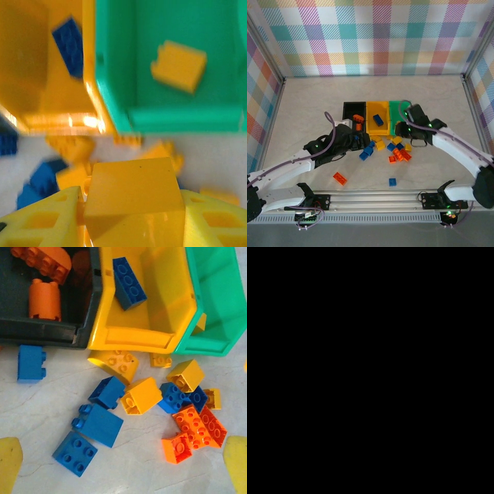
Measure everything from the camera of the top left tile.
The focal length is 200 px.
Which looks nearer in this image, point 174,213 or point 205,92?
point 174,213

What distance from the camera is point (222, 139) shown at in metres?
0.192

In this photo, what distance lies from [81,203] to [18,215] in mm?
22

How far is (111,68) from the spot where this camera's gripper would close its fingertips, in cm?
10.2

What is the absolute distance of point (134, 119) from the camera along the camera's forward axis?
178mm

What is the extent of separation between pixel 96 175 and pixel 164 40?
173 mm

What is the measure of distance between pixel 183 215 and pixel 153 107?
0.508 feet

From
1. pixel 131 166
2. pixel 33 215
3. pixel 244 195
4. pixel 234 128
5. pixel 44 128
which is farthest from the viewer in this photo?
pixel 44 128

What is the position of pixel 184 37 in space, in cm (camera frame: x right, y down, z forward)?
(6.3, -8.8, 20.6)

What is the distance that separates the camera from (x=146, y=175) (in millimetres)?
90

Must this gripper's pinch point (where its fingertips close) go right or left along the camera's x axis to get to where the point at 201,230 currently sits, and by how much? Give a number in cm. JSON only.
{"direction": "right", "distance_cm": 1.9}

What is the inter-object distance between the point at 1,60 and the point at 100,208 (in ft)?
0.641

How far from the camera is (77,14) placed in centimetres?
25.1

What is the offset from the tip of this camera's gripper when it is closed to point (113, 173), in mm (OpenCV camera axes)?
(-8, -12, 1)

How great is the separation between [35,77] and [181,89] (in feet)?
0.565

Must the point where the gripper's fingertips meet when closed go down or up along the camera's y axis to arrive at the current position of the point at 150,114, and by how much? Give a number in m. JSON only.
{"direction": "up", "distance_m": 0.043}

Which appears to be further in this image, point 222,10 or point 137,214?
point 222,10

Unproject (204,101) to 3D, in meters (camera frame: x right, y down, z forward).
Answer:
(0.080, -0.021, 0.198)

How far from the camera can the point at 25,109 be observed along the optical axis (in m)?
0.231

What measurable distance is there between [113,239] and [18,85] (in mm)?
203

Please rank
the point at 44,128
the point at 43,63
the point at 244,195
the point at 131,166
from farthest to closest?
the point at 43,63 → the point at 44,128 → the point at 244,195 → the point at 131,166

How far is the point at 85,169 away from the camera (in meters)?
0.211

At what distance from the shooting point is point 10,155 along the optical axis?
0.908ft

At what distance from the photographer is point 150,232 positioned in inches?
2.99

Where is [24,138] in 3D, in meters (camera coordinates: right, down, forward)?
(-0.137, 0.020, 0.281)

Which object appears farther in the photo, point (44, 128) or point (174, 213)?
point (44, 128)

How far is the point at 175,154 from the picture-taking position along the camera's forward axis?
0.601 feet
